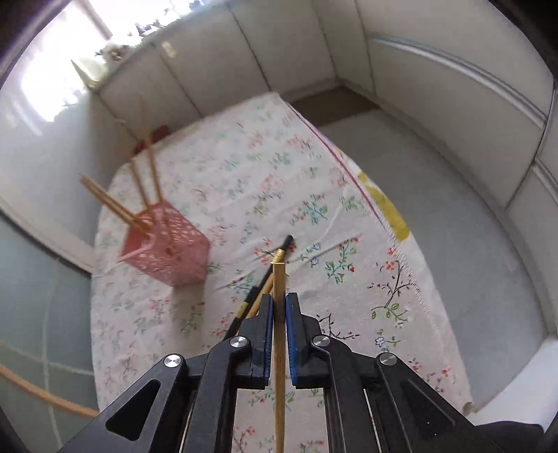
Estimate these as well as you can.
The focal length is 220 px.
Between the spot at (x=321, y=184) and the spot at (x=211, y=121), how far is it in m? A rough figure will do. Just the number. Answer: 0.44
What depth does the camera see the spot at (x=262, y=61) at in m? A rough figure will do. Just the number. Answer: 0.78
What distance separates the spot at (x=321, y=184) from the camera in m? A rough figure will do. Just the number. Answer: 0.27
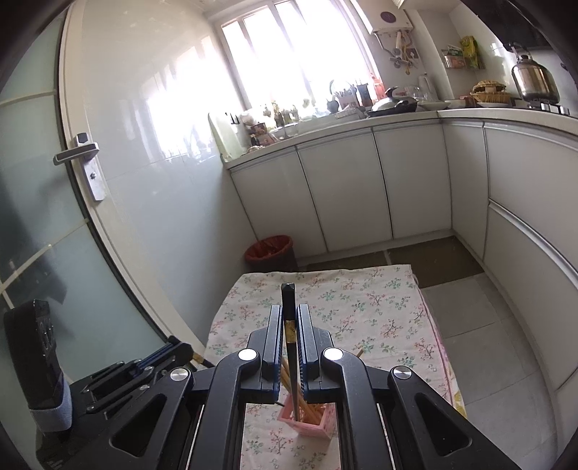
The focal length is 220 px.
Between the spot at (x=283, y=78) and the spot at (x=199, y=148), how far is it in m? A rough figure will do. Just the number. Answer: 1.00
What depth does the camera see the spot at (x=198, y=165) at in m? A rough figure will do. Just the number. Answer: 0.88
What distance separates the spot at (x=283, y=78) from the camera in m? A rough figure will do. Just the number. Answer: 1.30
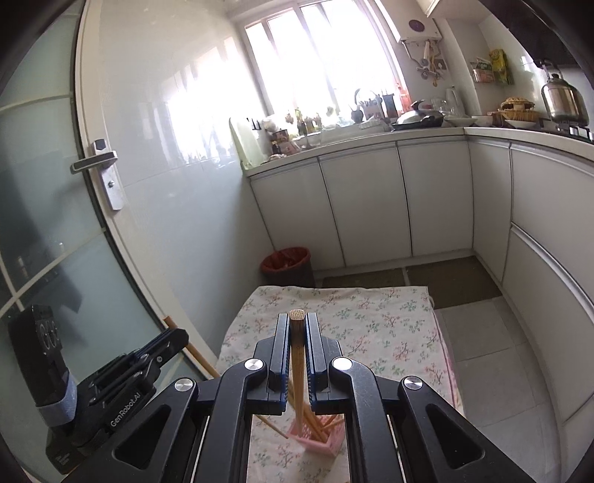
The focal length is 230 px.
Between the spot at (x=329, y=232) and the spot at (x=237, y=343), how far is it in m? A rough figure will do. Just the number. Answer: 0.78
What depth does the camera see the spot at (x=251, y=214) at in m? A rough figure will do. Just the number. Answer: 1.15
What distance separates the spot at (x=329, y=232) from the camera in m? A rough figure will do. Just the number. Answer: 1.21
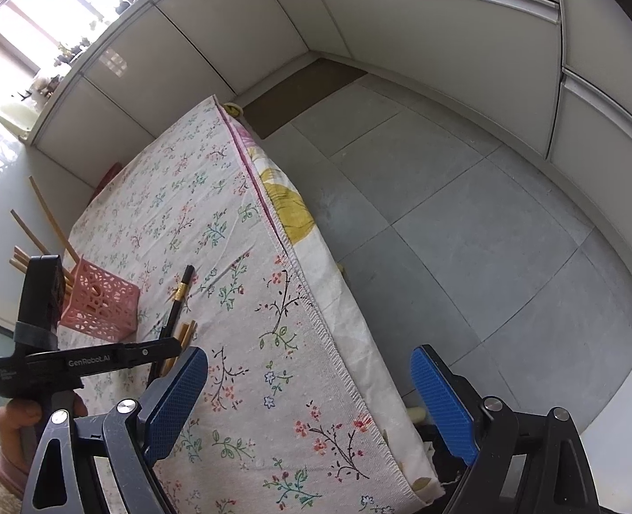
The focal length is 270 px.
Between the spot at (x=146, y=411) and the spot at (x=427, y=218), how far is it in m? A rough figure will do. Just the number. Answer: 0.55
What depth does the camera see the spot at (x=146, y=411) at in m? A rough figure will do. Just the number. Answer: 0.06
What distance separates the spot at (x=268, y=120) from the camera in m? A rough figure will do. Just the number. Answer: 0.95
